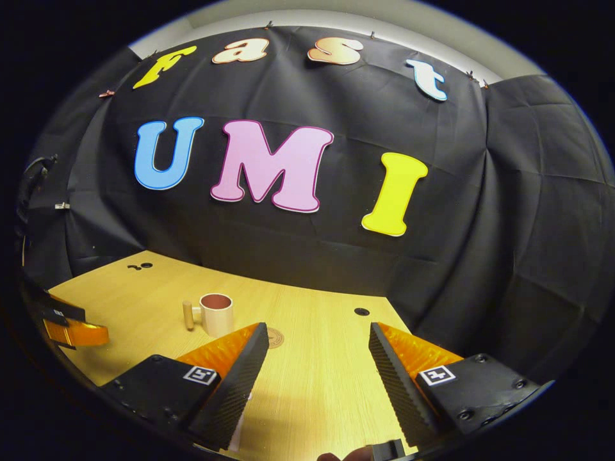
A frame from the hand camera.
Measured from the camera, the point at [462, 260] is 62.2 cm away.
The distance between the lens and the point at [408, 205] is 65.6 cm.
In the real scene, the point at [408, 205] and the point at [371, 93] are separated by 48.4 cm, point to point.
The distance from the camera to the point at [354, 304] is 67.2 cm.
